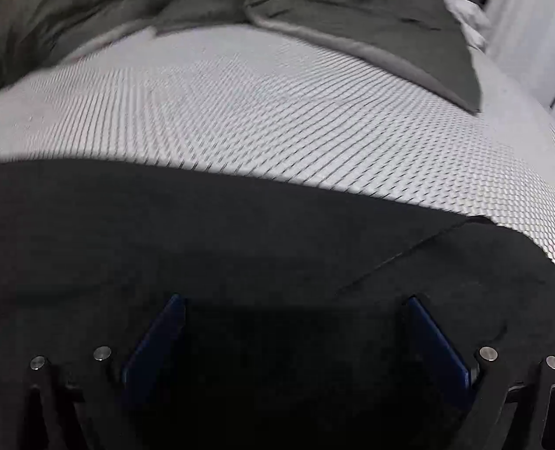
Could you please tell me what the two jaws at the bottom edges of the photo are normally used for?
They are normally used for gripping and holding objects.
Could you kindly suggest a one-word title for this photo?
Draped
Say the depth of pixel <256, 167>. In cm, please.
I'd say 19.5 centimetres.
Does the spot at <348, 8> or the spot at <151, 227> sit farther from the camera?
the spot at <348, 8>
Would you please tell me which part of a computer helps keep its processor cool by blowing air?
The cooling fan
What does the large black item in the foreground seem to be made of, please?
Soft fabric
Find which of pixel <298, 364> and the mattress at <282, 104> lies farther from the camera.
Looks like the mattress at <282, 104>.
